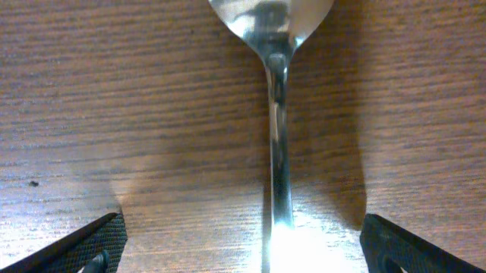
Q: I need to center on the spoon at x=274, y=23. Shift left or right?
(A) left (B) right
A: B
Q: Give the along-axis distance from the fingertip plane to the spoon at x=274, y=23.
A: 0.9 centimetres
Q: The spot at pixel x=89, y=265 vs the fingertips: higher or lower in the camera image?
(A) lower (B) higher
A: A
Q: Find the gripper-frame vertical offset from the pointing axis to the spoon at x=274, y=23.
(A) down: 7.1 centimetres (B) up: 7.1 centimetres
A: B
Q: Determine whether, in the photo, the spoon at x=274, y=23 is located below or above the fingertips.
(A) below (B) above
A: B
